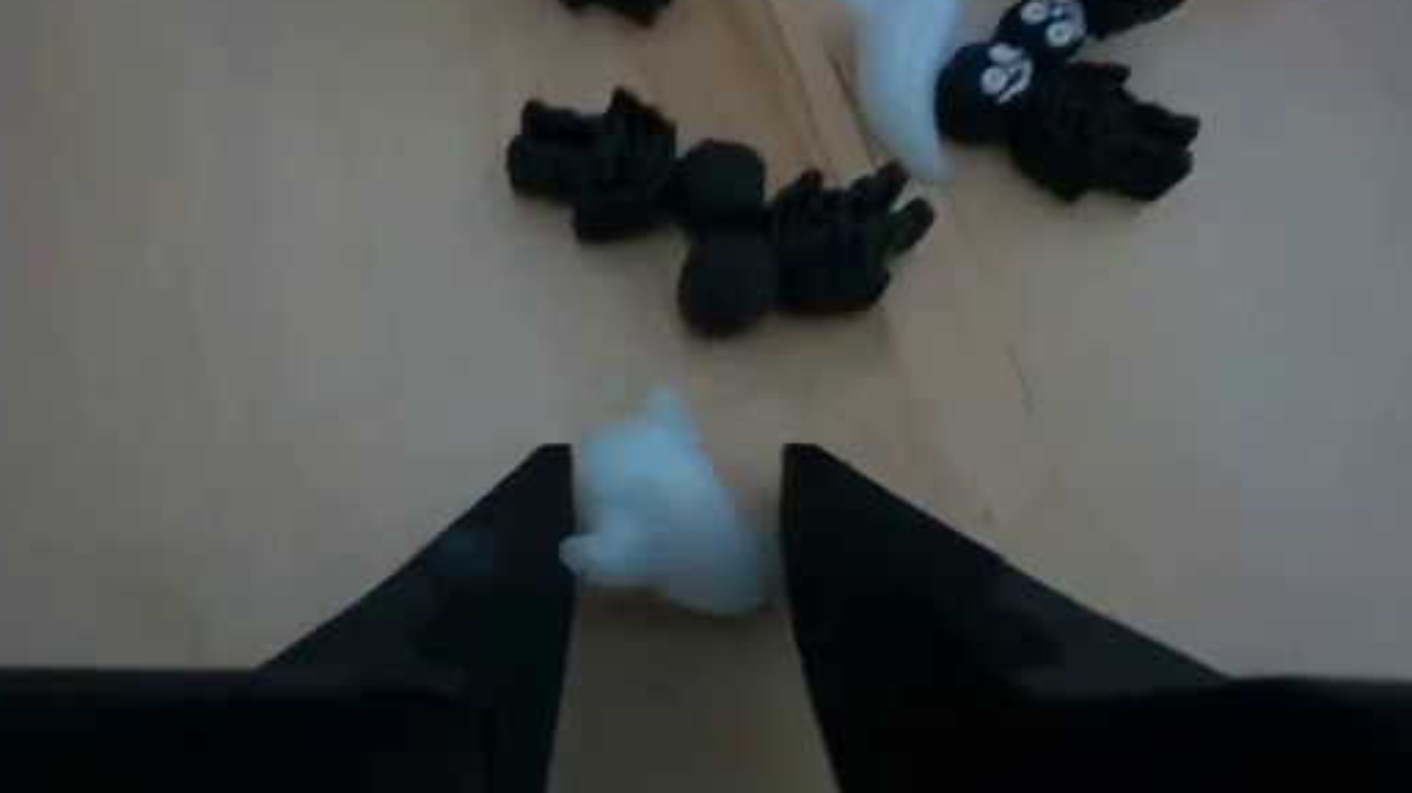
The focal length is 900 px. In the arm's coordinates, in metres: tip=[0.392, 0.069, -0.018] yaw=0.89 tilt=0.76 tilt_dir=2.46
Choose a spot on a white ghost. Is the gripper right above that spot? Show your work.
White ghost: at (670, 541)
Spot straight below the gripper: (678, 477)
Gap right in the picture: about -0.002 m
Gap up in the picture: about -0.010 m
Picture right, in the arm's axes = (cos(yaw), sin(yaw)) = (cos(0.89), sin(0.89)) = (0.629, 0.777)
Picture up, in the arm's axes = (-sin(yaw), cos(yaw)) = (-0.777, 0.629)
Move = gap right * picture right + gap up * picture up = -0.002 * (0.629, 0.777) + (-0.010) * (-0.777, 0.629) = (0.007, -0.008) m
Target = tip + move = (0.392, 0.069) + (0.007, -0.008) = (0.399, 0.061) m
Length of the move = sqrt(0.007^2 + (-0.008)^2) = 0.011 m
Lined up (within 0.02 m)? 0.011 < 0.02, so yes
